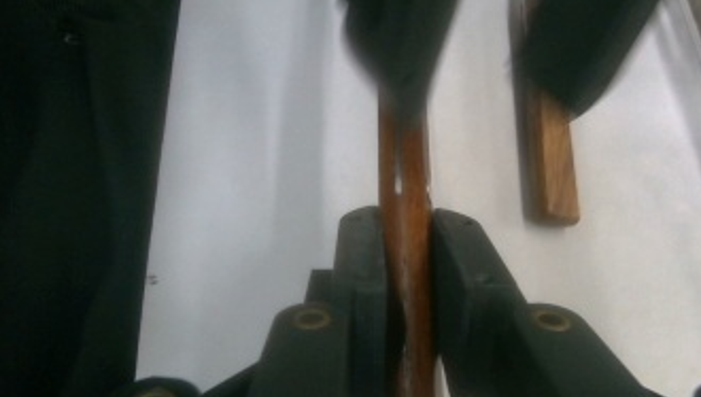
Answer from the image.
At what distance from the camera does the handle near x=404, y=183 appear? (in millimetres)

87 mm

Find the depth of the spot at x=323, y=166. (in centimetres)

16.0 cm

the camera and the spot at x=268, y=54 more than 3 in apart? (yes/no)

Yes

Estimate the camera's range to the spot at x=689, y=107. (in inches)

8.0 in

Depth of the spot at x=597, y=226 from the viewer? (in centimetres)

17.3 cm

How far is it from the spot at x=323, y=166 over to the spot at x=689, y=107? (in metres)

0.171 m

